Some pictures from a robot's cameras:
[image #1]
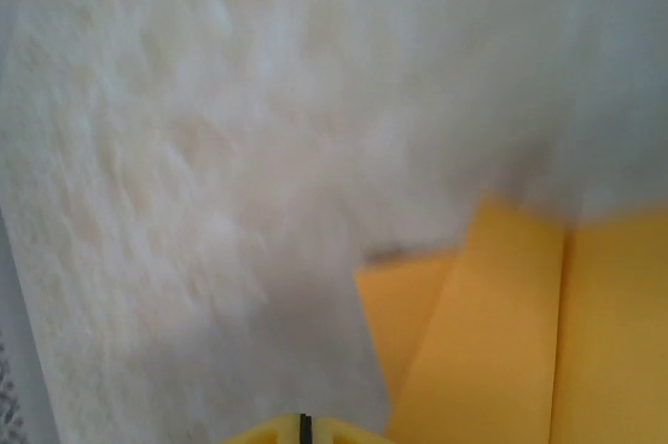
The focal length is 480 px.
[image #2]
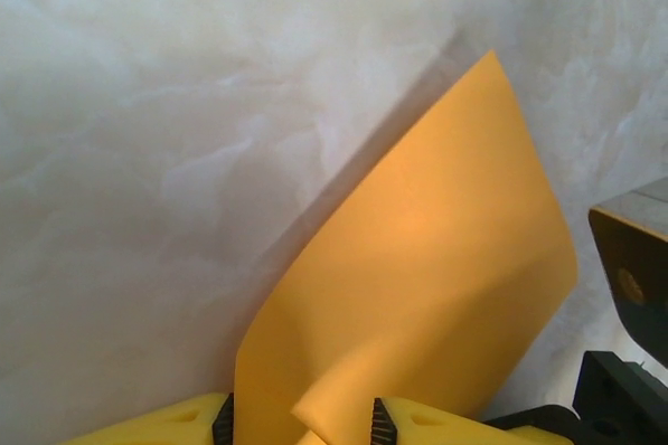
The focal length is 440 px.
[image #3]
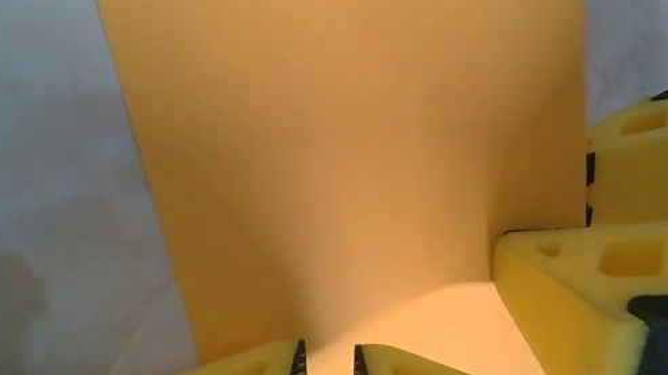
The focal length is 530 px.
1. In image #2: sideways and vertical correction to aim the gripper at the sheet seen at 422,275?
Right by 0.03 metres, up by 0.01 metres
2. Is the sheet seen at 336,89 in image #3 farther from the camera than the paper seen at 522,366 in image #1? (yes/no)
No
